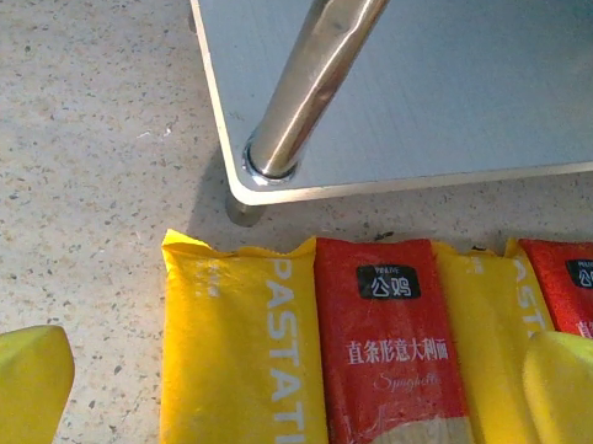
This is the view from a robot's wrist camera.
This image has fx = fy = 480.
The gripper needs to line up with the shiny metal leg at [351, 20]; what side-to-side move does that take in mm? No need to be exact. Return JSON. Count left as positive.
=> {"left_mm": -17}
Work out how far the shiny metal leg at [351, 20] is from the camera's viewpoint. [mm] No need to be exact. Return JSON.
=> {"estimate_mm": 155}
